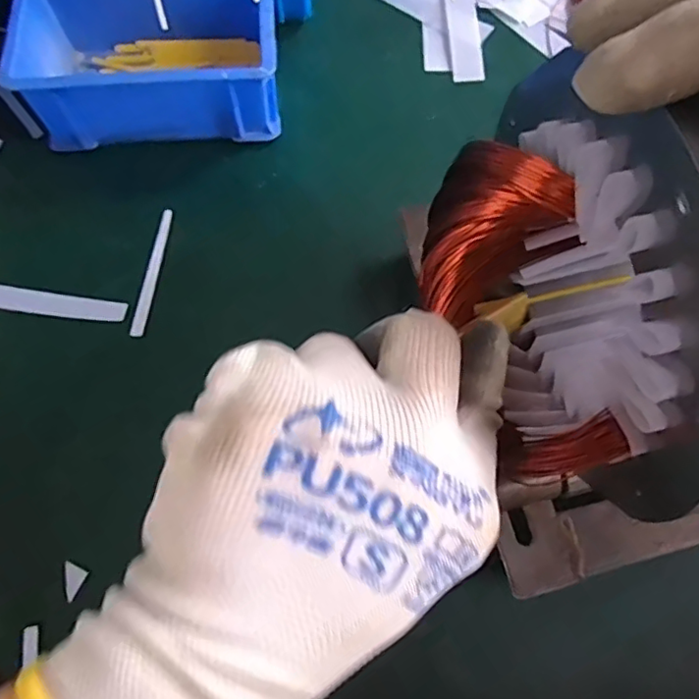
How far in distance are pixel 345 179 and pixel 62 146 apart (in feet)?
0.562

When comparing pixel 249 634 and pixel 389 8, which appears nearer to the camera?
pixel 249 634

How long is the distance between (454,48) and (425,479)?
0.348 metres

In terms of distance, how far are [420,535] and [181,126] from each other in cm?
29.9

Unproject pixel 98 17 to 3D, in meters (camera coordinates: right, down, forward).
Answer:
(-0.160, -0.212, 0.374)

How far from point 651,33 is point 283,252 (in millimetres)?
240

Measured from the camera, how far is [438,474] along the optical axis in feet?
0.466

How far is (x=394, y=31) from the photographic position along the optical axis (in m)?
0.403

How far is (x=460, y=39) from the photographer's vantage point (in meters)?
0.391

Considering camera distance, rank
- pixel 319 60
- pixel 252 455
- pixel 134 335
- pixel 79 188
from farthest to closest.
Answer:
pixel 319 60 → pixel 79 188 → pixel 134 335 → pixel 252 455

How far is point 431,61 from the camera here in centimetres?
38.9

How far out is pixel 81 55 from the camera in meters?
0.383

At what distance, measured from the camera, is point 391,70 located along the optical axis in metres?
0.391

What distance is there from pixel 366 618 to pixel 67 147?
33.2cm

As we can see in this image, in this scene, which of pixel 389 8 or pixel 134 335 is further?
pixel 389 8

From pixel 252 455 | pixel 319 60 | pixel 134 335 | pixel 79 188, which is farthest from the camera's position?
pixel 319 60

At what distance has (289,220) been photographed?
343mm

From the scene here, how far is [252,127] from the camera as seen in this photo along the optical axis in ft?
1.158

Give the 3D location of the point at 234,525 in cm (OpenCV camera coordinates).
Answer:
(-2.6, 4.1, 13.4)

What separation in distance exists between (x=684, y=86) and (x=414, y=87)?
292 mm

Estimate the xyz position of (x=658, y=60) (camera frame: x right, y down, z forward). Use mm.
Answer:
(64, -60, 118)

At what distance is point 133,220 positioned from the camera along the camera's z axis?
1.123ft
